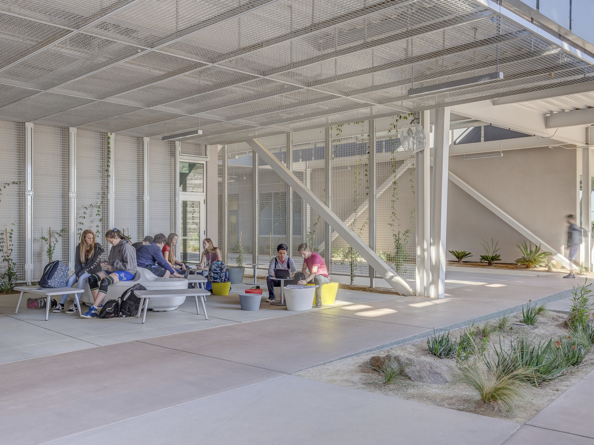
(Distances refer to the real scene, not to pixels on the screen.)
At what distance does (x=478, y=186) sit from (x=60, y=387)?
16.0 m

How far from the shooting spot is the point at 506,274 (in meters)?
14.5

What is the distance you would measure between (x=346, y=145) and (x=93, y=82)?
545 centimetres

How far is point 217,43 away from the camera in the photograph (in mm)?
6215

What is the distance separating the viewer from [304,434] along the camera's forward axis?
10.7ft

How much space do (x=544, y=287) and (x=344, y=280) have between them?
418 cm

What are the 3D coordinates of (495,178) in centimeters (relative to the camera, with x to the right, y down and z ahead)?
(657, -146, 1734)

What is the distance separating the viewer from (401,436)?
3213mm

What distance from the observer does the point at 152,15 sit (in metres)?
5.43

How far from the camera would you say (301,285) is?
832 centimetres

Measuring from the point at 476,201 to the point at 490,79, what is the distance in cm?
1248

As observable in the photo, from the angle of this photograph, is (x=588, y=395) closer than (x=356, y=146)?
Yes

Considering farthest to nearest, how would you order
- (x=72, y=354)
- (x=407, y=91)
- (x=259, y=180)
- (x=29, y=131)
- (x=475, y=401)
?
(x=259, y=180), (x=29, y=131), (x=407, y=91), (x=72, y=354), (x=475, y=401)

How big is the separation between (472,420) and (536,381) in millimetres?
1176

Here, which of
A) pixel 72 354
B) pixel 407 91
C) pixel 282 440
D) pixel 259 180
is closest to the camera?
pixel 282 440

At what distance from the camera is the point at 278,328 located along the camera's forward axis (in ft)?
22.0

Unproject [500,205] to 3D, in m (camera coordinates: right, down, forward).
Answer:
(6.71, -0.57, 17.34)

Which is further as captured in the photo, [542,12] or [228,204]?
[228,204]

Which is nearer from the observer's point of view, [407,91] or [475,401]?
[475,401]

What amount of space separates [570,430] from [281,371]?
7.59ft

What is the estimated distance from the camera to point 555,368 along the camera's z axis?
4.60 metres

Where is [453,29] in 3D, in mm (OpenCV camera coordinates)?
(1721, -2125, 5770)

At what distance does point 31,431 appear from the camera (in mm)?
3309
